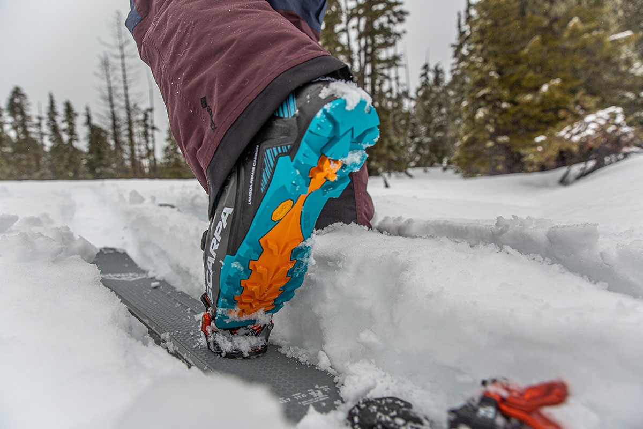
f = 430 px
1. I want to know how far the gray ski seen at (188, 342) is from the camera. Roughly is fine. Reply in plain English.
Maybe 20 inches.
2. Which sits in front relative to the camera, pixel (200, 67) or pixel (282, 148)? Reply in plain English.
Pixel (282, 148) is closer.
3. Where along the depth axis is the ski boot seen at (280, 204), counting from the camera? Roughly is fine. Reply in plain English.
Approximately 16 inches.
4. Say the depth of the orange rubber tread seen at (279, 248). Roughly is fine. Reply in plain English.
It's about 17 inches away.
